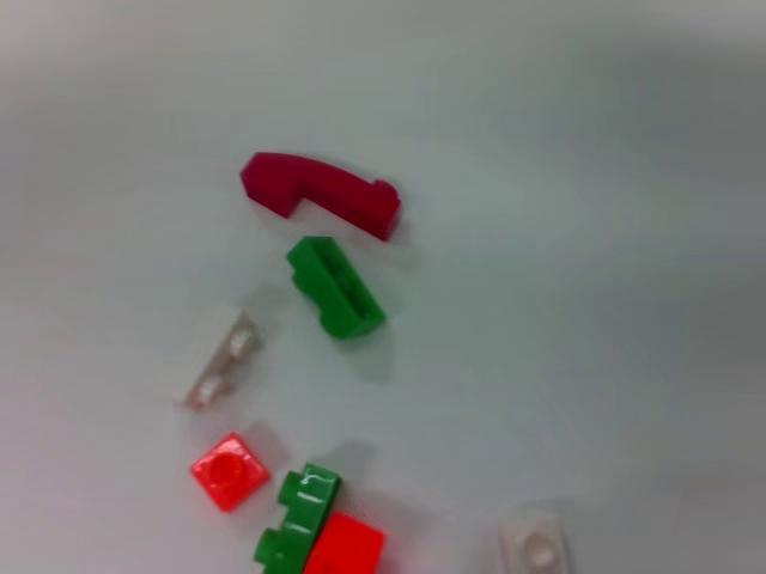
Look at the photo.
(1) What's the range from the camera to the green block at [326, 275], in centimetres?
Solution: Roughly 21.2 cm.
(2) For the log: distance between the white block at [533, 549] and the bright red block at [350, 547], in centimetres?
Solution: Approximately 5.2 cm.
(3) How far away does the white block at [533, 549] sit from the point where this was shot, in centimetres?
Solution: The camera is 20.1 cm from the white block at [533, 549].
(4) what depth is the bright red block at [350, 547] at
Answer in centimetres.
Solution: Depth: 18.8 cm.
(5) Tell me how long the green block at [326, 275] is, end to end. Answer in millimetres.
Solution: I'd put the green block at [326, 275] at 33 mm.
